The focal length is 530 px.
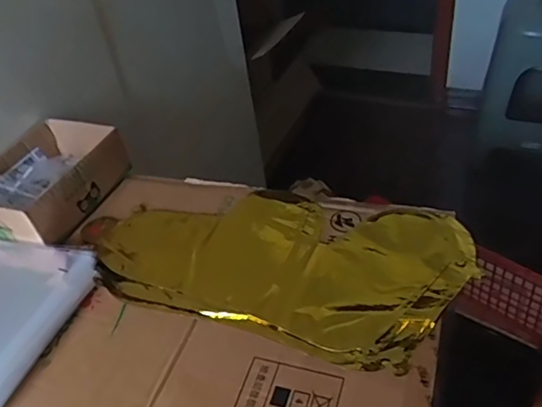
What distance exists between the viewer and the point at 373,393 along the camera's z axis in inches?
19.13

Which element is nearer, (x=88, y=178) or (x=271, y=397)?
(x=271, y=397)

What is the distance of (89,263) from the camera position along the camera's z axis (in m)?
0.628

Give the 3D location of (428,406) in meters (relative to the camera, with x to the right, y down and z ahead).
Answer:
(0.141, 0.183, 0.476)

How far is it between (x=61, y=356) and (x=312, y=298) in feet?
0.876

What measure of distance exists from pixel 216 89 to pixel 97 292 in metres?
0.971

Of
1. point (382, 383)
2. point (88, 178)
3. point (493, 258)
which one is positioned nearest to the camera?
point (382, 383)

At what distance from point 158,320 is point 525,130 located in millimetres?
1998

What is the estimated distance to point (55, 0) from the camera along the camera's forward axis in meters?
0.810

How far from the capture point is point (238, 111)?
5.033 ft

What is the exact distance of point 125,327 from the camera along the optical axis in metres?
0.573

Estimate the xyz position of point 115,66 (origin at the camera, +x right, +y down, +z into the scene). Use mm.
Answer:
(-258, -228, 902)

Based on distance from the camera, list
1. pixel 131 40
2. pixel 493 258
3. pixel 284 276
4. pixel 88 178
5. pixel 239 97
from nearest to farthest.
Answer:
1. pixel 284 276
2. pixel 88 178
3. pixel 493 258
4. pixel 131 40
5. pixel 239 97

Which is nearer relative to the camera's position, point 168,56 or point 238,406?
point 238,406

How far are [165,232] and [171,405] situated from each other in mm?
233

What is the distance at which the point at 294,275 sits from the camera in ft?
1.987

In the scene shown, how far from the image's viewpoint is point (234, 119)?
60.53 inches

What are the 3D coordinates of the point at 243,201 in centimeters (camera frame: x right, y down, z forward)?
(-3.6, -0.2, 70.3)

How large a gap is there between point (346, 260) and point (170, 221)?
23.1 cm

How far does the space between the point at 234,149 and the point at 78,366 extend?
3.236 ft

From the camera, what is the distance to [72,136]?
2.525ft

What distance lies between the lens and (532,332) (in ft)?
3.310

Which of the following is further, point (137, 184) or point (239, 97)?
point (239, 97)
